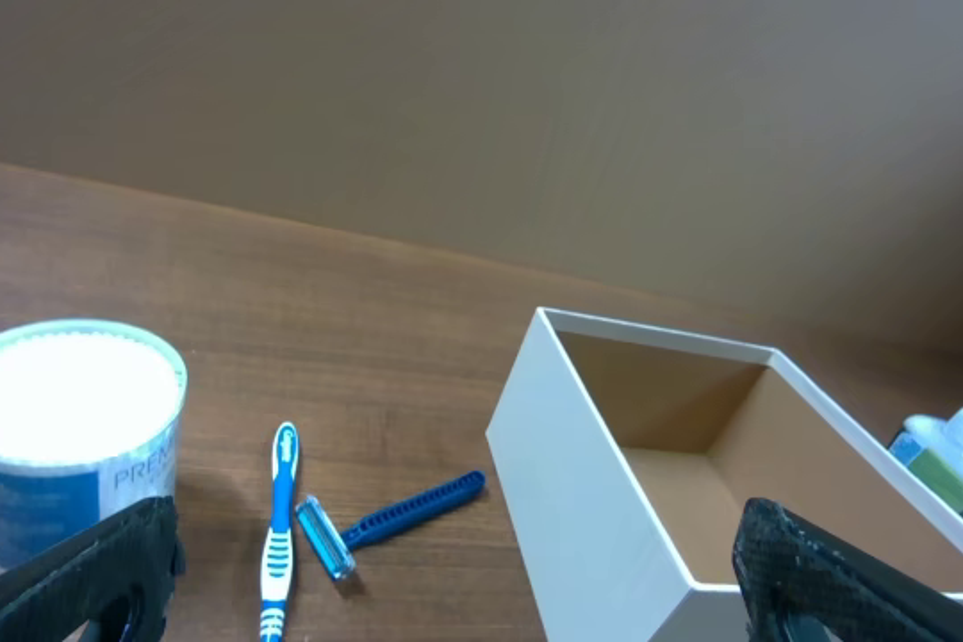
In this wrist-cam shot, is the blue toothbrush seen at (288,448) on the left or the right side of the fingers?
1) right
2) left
2)
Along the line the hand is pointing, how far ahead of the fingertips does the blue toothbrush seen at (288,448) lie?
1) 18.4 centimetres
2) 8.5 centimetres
1)
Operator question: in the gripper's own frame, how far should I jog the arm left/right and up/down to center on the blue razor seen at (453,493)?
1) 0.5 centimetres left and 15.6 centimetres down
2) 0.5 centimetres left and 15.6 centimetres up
1)
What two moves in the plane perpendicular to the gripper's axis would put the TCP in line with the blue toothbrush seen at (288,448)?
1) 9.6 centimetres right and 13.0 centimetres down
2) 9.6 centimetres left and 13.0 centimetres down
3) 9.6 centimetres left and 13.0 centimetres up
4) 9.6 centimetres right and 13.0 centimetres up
2)
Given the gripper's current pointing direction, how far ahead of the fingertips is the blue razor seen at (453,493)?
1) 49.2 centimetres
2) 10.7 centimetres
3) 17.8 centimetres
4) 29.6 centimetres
3)
